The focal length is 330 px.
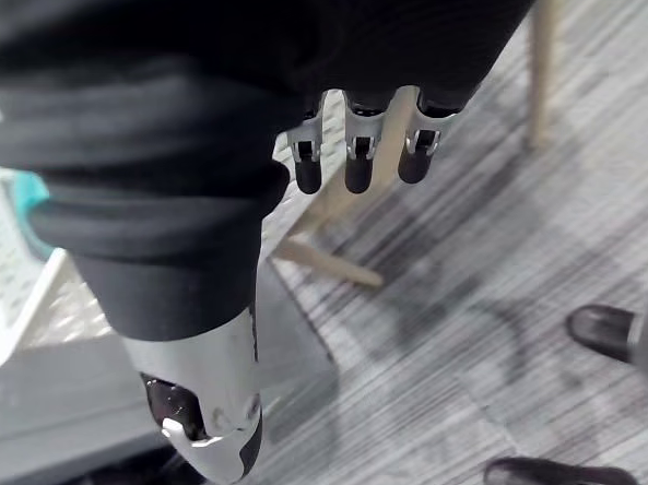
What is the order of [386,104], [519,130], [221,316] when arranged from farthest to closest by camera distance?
[519,130] > [386,104] > [221,316]

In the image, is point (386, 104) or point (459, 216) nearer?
point (386, 104)

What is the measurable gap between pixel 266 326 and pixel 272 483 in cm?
37.6

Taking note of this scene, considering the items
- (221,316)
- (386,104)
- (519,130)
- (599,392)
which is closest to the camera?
(221,316)

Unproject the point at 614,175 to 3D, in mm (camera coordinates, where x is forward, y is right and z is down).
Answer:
(501, 433, -100)

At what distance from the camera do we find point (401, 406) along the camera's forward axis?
1.896 feet

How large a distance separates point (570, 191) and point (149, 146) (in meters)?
0.63

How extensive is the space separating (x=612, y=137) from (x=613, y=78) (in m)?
0.10

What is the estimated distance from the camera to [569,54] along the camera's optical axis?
0.55 metres

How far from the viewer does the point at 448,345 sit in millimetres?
561

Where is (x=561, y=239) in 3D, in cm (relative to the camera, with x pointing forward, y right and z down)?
(51.8, 36.7, -0.4)

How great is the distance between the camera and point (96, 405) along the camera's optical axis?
275 mm

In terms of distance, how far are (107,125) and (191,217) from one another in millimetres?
17

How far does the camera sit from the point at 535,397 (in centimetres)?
49.6

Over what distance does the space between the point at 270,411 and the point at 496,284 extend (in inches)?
20.59

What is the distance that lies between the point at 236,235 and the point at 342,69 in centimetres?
3.6

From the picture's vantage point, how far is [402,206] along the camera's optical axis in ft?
2.09

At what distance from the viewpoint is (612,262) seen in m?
0.49

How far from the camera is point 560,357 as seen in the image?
1.615 feet

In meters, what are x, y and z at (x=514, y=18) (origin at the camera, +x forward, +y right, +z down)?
(0.066, 0.037, -0.043)

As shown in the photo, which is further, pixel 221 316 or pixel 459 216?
pixel 459 216

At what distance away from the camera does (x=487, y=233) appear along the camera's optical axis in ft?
1.85
